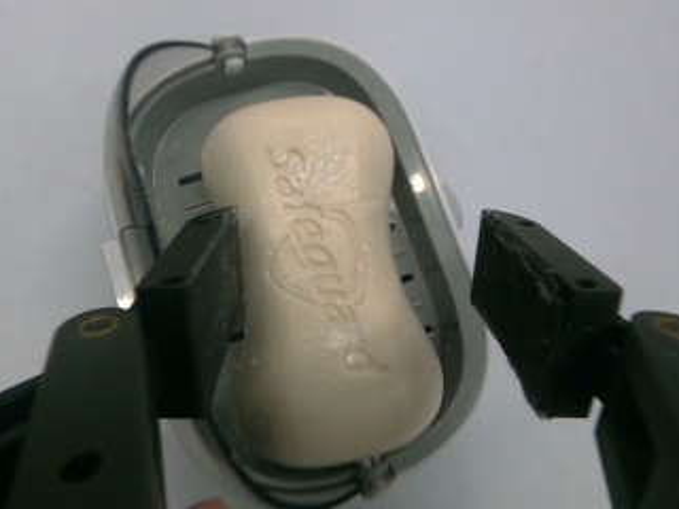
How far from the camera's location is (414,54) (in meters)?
0.19

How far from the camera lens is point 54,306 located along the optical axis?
0.486 ft

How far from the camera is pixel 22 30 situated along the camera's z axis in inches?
6.37

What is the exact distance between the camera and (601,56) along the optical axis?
20.3 cm

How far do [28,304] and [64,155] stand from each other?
52 millimetres

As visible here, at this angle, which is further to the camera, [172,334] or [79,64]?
[79,64]

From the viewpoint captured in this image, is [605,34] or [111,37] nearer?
[111,37]

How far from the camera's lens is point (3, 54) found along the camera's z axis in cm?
15.9

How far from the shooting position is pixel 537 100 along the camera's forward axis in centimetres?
19.3

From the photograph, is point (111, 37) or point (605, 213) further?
point (605, 213)

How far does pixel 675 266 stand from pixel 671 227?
0.052ft

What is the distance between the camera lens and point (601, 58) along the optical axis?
7.97 inches

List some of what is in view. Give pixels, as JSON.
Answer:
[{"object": "small grey oval soap dish", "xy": [425, 213]}]

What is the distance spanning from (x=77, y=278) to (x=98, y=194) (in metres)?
0.03

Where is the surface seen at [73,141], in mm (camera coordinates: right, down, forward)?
(-93, -40, 158)

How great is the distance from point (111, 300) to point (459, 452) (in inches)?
5.17

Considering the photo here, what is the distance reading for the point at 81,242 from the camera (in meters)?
0.15

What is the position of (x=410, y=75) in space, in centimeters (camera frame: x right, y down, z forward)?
(2.9, -7.2, 18.6)
